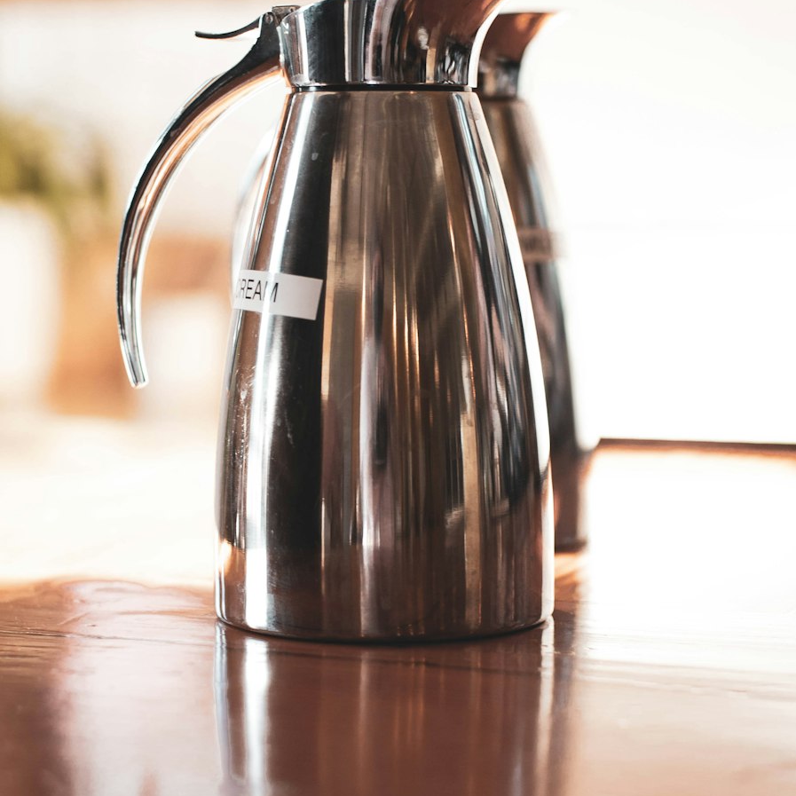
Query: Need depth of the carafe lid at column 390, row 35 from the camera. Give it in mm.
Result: Looks like 777mm.
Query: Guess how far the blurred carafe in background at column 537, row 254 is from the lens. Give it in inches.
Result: It's about 37.2in away.
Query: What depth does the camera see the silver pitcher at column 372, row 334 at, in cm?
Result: Around 76.7cm.
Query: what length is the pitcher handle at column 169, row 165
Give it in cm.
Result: 14.8cm.
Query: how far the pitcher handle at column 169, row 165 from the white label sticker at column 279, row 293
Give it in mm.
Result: Approximately 74mm.
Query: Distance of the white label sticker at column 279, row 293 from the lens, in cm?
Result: Close to 78.5cm.
